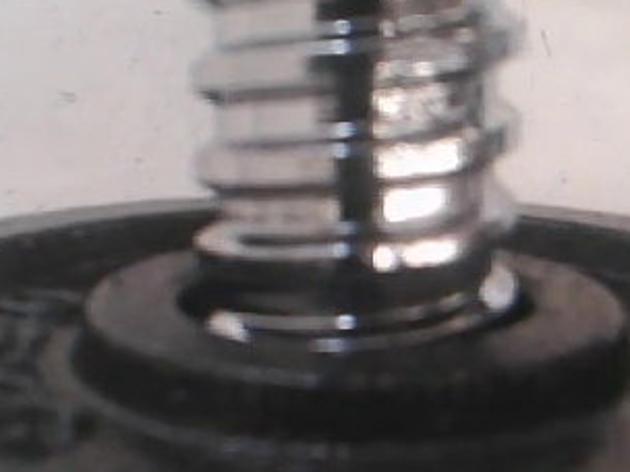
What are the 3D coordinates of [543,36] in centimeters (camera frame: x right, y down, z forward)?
(4.0, -3.5, 17.7)

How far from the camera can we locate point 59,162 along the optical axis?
0.528ft

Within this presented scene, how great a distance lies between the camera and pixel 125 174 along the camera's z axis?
163 mm

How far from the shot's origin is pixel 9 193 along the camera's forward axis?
0.519 feet

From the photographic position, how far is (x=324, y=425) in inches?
3.16

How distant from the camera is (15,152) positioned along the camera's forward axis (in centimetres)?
15.9

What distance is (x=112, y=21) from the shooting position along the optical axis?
6.45 inches

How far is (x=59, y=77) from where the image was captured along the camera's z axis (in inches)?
6.35

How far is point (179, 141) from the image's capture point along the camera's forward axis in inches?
6.54

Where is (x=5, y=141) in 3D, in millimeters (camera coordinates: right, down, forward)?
(-48, -14, 159)

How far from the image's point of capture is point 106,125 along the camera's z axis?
163 millimetres

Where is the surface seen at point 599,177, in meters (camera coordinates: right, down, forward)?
(0.051, -0.011, 0.182)
